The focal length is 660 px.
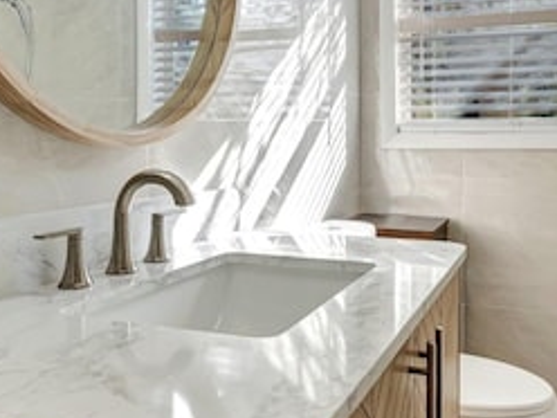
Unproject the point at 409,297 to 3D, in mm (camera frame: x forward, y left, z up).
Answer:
(946, -192, -124)

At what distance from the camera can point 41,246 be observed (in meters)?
1.05

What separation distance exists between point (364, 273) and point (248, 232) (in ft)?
1.65

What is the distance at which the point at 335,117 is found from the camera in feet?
7.19

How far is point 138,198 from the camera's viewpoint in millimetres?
1259

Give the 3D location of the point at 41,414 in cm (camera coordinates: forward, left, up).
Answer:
(59, 19, -17)

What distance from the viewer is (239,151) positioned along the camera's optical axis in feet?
5.18

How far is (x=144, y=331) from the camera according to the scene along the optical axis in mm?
829

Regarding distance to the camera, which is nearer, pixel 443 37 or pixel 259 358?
pixel 259 358

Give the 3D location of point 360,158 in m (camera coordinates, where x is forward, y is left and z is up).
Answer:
(2.48, -0.32, 0.20)

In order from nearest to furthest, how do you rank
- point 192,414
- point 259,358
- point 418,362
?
point 192,414, point 259,358, point 418,362

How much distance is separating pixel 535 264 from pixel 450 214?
339 millimetres

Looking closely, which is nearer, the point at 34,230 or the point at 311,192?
the point at 34,230

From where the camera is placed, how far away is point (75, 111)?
1.08 meters

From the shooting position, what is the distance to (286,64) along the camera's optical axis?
5.86 feet

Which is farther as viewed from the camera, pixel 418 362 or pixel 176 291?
pixel 176 291

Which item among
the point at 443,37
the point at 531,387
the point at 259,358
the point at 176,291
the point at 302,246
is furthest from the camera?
the point at 443,37

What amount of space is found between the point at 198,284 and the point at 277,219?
23.8 inches

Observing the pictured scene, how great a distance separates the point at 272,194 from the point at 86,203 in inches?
26.9

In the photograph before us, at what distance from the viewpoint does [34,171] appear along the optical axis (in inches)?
41.2

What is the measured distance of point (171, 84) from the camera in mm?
1326

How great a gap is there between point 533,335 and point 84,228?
5.58ft

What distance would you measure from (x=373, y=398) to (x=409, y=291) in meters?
0.26
